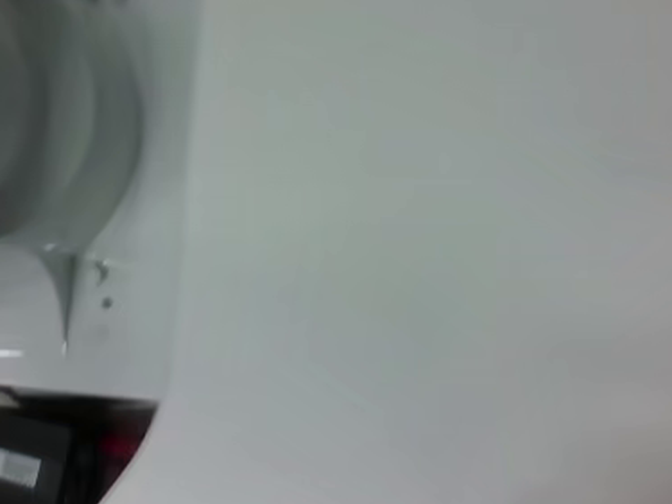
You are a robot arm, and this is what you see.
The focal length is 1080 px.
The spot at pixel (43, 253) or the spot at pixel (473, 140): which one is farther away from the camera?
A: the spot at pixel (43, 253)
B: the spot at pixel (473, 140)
A
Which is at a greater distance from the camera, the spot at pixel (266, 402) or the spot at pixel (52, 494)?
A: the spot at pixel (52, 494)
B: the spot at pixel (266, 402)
A
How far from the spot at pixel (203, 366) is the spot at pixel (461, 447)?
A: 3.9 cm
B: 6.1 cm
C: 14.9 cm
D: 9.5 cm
B
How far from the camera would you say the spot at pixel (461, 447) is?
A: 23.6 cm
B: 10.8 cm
A
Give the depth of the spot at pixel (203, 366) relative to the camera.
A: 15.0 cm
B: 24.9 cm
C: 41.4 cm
B
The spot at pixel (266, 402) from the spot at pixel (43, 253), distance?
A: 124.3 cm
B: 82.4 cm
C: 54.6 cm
C
